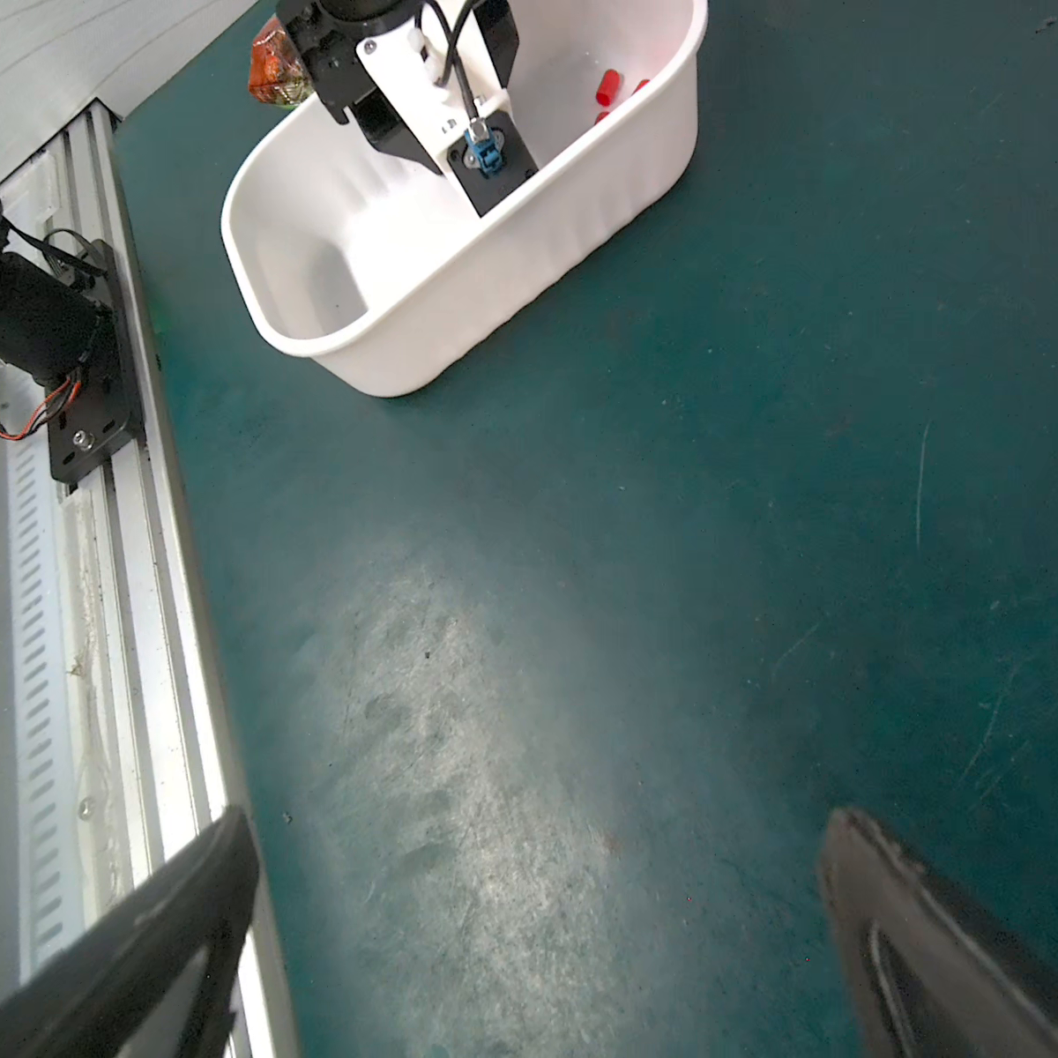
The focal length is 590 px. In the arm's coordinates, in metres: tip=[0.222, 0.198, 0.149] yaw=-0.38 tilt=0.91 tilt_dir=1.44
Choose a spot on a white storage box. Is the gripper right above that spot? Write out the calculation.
White storage box: at (393, 317)
Going straight down, the gripper lands at: (647, 822)
Offset right in the image ≈ -0.089 m
Offset up in the image ≈ 0.191 m
Image right, in the arm's axes = (cos(yaw), sin(yaw)) = (cos(-0.38), sin(-0.38)) = (0.929, -0.371)
Image up, in the arm's axes = (-sin(yaw), cos(yaw)) = (0.371, 0.929)
Move = offset right × image right + offset up × image up = -0.089 × (0.929, -0.371) + 0.191 × (0.371, 0.929) = (-0.012, 0.210) m
Goal = tip + move = (0.222, 0.198) + (-0.012, 0.210) = (0.210, 0.408) m
Length of the move = √((-0.012)² + 0.210²) = 0.210 m
Lined up (within 0.02 m)? 0.210 ≥ 0.02, so no
